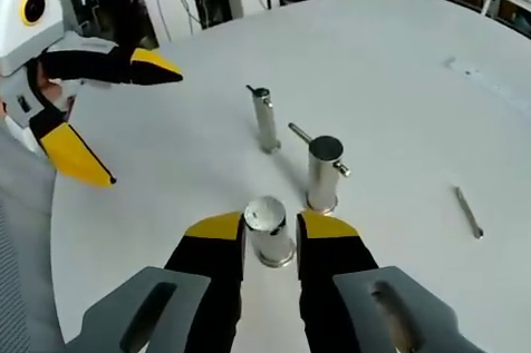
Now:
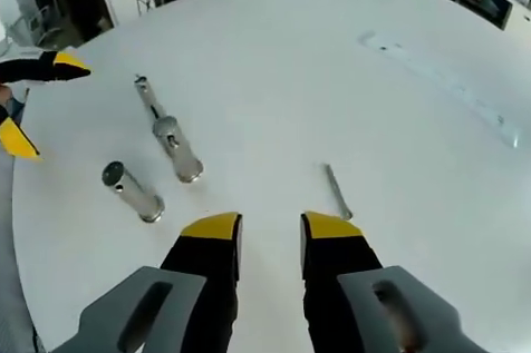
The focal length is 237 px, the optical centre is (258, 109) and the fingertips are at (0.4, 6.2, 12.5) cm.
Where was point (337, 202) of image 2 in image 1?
[469, 223]
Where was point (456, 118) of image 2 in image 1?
out of view
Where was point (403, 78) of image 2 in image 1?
[489, 101]
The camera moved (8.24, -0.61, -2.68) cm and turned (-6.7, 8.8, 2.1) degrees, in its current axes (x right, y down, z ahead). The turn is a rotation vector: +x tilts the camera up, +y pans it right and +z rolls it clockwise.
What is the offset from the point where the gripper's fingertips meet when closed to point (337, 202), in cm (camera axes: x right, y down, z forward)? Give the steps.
In image 1: (469, 223)
Lens distortion: too large to triangulate
Depth ≈ 17.0 cm
Right of the camera ≈ 6.3 cm
Down from the camera ≈ 7.4 cm
From the fingertips = (right, down, depth) - fingertips = (6.3, 7.4, 17.0) - (0.4, 6.2, 12.5) = (5.9, 1.2, 4.5) cm
Between the fingers? no
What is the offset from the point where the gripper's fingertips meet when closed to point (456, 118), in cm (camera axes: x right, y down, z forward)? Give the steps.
In image 1: out of view, so can't triangulate
Depth ≈ 21.4 cm
Right of the camera ≈ 24.3 cm
Down from the camera ≈ 1.1 cm
From the fingertips = (right, down, depth) - fingertips = (24.3, 1.1, 21.4) - (0.4, 6.2, 12.5) = (23.9, -5.1, 8.9) cm
Between the fingers? no
